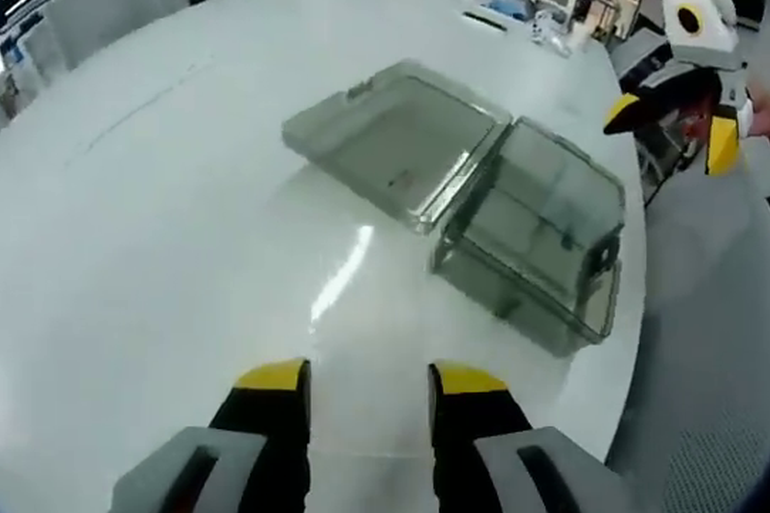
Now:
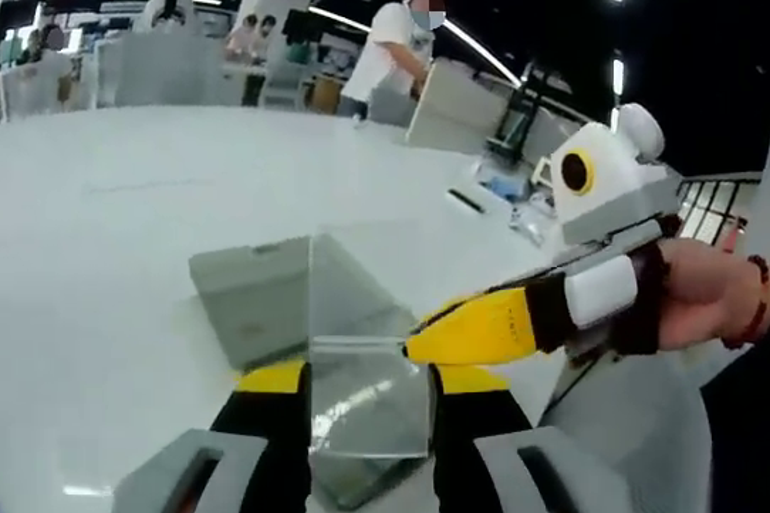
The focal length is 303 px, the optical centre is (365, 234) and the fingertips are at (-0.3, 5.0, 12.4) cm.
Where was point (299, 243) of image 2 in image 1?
[390, 73]
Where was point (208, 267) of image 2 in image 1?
[308, 129]
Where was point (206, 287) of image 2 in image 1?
[317, 149]
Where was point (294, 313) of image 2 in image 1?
[427, 145]
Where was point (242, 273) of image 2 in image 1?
[344, 123]
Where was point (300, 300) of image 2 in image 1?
[424, 131]
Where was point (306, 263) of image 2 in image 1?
[406, 91]
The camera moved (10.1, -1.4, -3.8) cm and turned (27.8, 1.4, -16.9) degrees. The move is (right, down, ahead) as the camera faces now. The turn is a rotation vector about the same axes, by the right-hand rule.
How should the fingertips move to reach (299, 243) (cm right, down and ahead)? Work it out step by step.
Match in image 1: (390, 73)
Lens distortion: noticeable, but triangulation still works here
Corrected for the turn = (390, 73) rotated by (-27.8, -1.4, 16.9) degrees = (400, 242)
Parallax in x = 400 − 299 = 101 px
Pixels from centre = 400 − 365 = 35 px
Depth = (focal length × move right − pixels from centre × move ahead) / parallax = (303 × 10.1 − 35 × (-3.8)) / 101 = (3060.3 − (-133)) / 101 = 3193.3 / 101 = 31.6 cm
Right of the camera = (x − centre x) × depth / focal length = (299 − 365) × 31.6 / 303 = -6.9 cm
Down from the camera = (y − centre y) × depth / focal length = (243 − 234) × 31.6 / 303 = 0.9 cm
From the fingertips = (right, down, depth) − fingertips = (-6.9, 0.9, 31.6) − (-0.3, 5.0, 12.4) = (-6.6, -4.1, 19.2) cm
Would the fingertips close on that exact spot? no
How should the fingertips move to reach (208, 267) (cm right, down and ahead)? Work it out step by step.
Match in image 1: (308, 129)
Lens distortion: too large to triangulate
Depth ≈ 24.5 cm
Right of the camera ≈ -14.2 cm
Down from the camera ≈ 3.0 cm
From the fingertips = (right, down, depth) − fingertips = (-14.2, 3.0, 24.5) − (-0.3, 5.0, 12.4) = (-13.9, -2.0, 12.1) cm
Would the fingertips close on that exact spot? no
